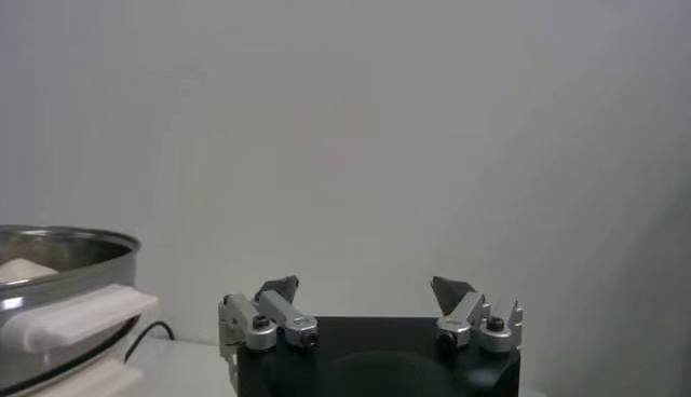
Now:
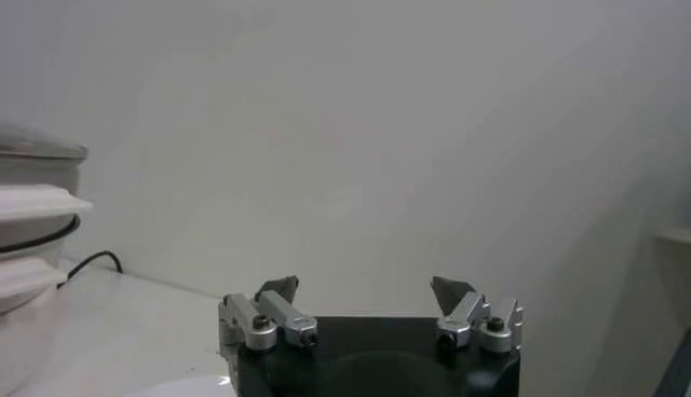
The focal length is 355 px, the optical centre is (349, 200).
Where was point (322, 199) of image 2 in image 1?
[361, 239]
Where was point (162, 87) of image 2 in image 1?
[191, 152]
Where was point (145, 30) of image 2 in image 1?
[168, 101]
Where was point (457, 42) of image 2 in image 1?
[475, 66]
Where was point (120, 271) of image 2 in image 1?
[172, 338]
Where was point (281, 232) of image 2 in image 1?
[325, 278]
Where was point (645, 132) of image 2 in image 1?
[689, 125]
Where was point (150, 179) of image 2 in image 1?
[190, 242]
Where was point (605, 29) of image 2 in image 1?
[626, 29]
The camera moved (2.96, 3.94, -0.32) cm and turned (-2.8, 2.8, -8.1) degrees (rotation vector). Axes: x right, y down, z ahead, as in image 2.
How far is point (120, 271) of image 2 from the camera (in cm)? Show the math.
Match in image 1: (172, 338)
Lens distortion: small
Without the rotation = (172, 338) rotated by (2.8, -2.8, 8.1) degrees = (136, 294)
Shift in y = 294 - 271 = 23 px
Pixels from centre = 294 - 200 = 94 px
Depth = (focal length × move down - pixels from centre × move ahead) / shift = (355 × 3.94 - 94 × (-0.32)) / 23 = (1398.7 - (-30.08)) / 23 = 1428.78 / 23 = 62.1 cm
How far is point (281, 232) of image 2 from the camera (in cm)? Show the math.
Match in image 1: (325, 278)
Lens distortion: small
Without the rotation = (325, 278) rotated by (2.8, -2.8, 8.1) degrees = (298, 255)
Shift in y = 255 - 232 = 23 px
Pixels from centre = 255 - 200 = 55 px
Depth = (focal length × move down - pixels from centre × move ahead) / shift = (355 × 3.94 - 55 × (-0.32)) / 23 = (1398.7 - (-17.6)) / 23 = 1416.3 / 23 = 61.6 cm
